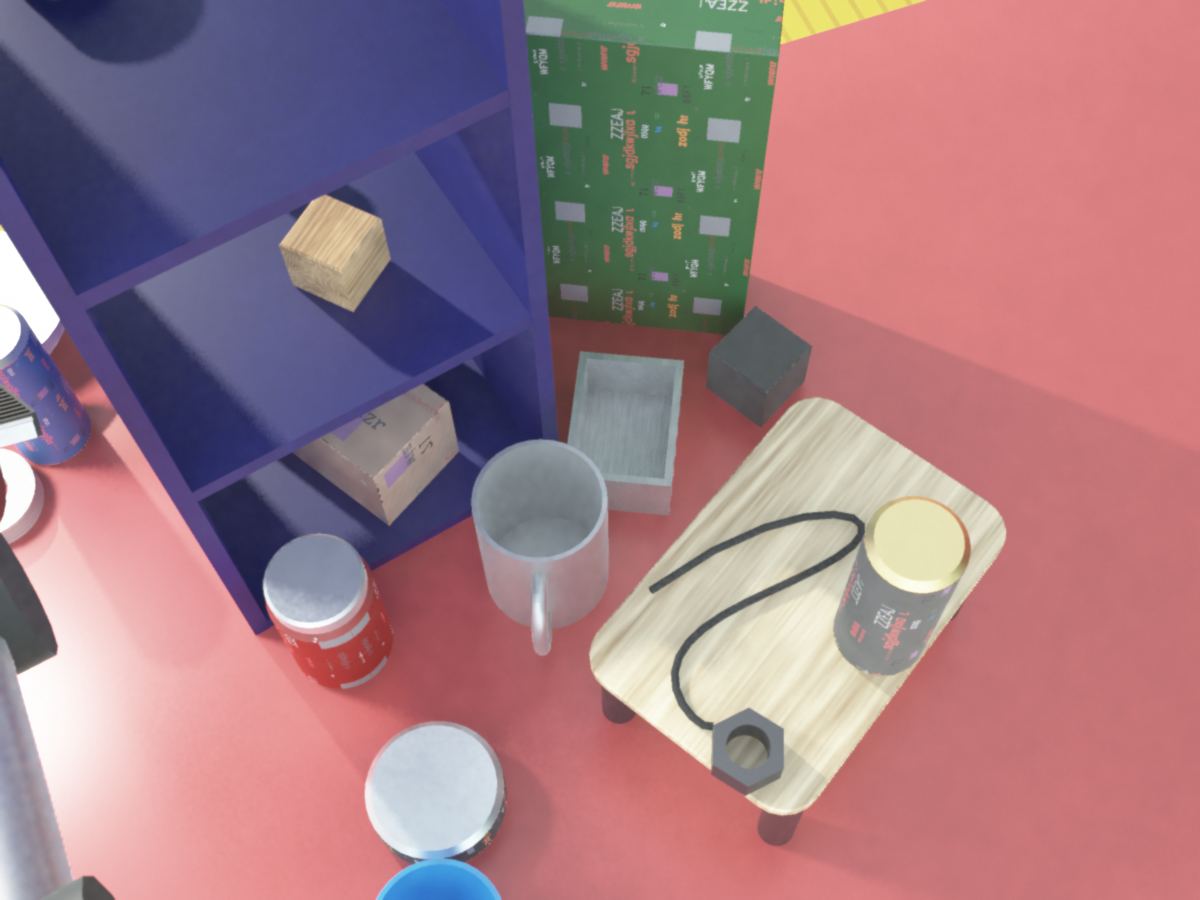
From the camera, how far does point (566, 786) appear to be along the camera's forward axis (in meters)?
0.933

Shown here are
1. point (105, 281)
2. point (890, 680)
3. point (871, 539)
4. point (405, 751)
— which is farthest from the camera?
point (405, 751)

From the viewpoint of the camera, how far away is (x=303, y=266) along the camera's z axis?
838mm

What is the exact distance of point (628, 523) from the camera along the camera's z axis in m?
1.017

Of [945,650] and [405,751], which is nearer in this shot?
[405,751]

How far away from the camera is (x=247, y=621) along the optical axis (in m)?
0.959

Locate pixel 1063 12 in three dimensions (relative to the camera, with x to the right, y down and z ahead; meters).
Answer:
(0.386, -0.364, 1.229)

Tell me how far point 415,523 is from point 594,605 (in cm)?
13.5

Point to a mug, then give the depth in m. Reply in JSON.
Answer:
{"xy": [538, 522], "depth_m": 1.014}

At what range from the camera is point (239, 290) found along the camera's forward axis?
0.866 meters

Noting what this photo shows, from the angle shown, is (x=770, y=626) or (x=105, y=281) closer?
(x=105, y=281)

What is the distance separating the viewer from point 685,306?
41.72 inches

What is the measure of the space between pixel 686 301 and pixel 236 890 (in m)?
0.494

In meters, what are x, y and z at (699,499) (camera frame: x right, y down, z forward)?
(0.069, 0.034, 1.025)

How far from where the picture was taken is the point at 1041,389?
1.062 meters

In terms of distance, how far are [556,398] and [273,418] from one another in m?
0.283

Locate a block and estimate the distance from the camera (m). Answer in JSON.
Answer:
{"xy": [758, 366], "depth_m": 1.015}

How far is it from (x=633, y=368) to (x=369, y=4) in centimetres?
38.2

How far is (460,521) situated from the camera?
1.019 meters
